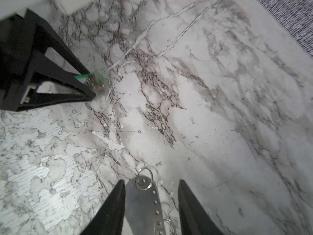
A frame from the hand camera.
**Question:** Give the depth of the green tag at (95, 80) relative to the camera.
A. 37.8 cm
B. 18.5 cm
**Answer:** B.

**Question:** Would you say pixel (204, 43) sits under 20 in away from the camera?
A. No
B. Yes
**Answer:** B.

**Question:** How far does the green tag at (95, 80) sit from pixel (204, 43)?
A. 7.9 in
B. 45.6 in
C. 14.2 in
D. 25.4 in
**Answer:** A.

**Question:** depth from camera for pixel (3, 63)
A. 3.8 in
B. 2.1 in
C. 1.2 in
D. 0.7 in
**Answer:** A.

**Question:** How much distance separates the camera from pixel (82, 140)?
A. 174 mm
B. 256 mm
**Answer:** A.

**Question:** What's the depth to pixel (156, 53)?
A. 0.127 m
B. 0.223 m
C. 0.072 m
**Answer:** B.

